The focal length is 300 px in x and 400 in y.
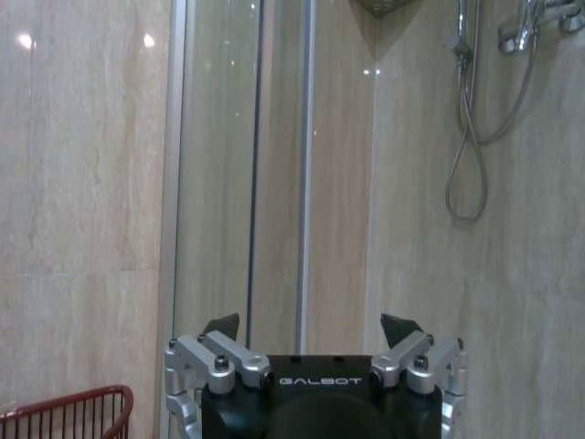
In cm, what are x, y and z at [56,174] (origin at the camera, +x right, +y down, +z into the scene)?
(-51.4, -8.1, 64.4)

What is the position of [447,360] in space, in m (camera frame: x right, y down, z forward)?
(0.077, 0.051, 0.147)

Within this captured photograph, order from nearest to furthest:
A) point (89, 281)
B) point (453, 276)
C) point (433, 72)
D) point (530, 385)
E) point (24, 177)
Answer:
point (24, 177), point (89, 281), point (530, 385), point (453, 276), point (433, 72)

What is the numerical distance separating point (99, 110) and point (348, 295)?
0.987 meters

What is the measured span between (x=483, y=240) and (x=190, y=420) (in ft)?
3.526

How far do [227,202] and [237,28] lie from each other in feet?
1.183

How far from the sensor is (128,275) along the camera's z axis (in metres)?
0.736

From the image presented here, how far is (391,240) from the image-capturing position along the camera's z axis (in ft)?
4.037

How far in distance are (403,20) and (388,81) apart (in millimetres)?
189

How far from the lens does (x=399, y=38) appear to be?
1.248 metres

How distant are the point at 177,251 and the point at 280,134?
455 mm

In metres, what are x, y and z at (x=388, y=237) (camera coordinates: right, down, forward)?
(0.399, 0.041, 1.246)

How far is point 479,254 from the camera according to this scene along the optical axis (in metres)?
0.981

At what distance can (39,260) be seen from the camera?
0.631 m

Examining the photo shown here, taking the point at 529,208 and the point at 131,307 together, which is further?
the point at 529,208

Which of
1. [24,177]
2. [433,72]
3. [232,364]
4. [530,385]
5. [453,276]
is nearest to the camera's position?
[232,364]

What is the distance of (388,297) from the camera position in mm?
1227

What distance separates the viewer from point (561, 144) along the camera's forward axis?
834 millimetres

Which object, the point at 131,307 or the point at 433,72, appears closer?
the point at 131,307

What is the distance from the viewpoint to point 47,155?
0.636 m

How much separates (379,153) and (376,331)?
22.74 inches

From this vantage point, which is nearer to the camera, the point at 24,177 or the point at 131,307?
the point at 24,177

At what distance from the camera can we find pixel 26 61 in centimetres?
61.2
